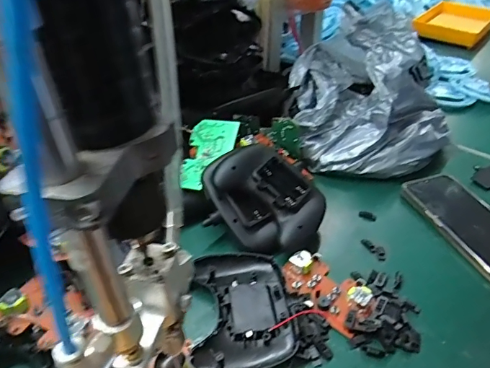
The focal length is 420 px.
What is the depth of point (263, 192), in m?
0.431
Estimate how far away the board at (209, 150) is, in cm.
49.4
